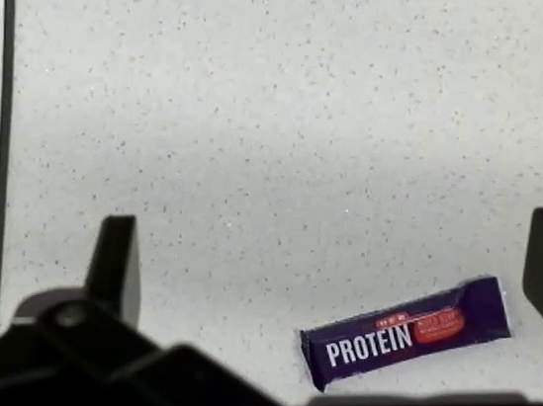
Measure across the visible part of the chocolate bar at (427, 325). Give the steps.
Actual size ≈ 13.8 cm
Opposite edges: (306, 361), (503, 304)
Size in pixels = sqrt((503 - 306)^2 + (361 - 304)^2) = 205 px
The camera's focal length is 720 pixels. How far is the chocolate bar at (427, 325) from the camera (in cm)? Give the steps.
Distance from the camera = focal length * actual size / size in pixels = 720 * 13.8 / 205 = 48.5 cm
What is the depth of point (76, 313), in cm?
11.2
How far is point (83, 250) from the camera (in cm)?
49.1
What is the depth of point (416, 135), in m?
0.47
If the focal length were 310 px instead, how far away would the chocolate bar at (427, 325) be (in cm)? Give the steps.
Distance from the camera = focal length * actual size / size in pixels = 310 * 13.8 / 205 = 20.9 cm
